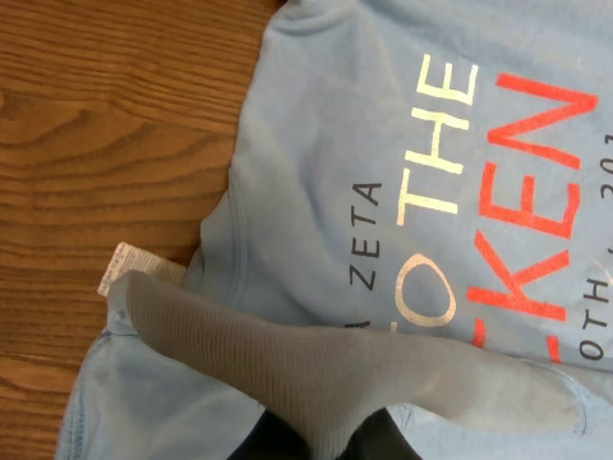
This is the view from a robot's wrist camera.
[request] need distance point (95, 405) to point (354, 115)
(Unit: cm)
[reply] 18.2 centimetres
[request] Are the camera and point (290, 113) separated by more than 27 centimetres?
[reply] No
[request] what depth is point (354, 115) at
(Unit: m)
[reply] 0.217 metres
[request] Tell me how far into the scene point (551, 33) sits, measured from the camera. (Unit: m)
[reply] 0.231 metres
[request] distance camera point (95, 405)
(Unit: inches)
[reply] 7.2 inches
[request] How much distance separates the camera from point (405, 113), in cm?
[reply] 21.9 centimetres
